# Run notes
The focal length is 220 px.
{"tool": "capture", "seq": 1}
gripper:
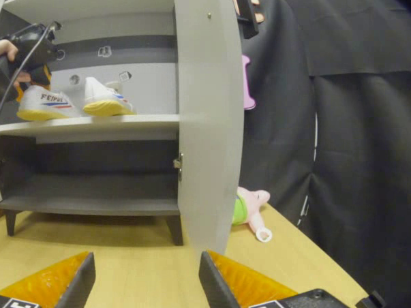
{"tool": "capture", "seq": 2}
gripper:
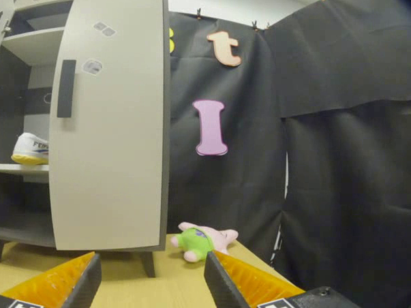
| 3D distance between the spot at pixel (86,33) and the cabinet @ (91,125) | 25.5 cm |
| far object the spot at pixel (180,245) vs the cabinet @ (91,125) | The spot at pixel (180,245) |
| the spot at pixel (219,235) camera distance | 73.1 cm |
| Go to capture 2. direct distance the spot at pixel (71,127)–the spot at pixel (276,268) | 139.1 cm |
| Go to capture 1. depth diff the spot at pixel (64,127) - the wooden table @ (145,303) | 11.8 cm |
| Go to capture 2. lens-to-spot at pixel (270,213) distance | 117.5 cm |
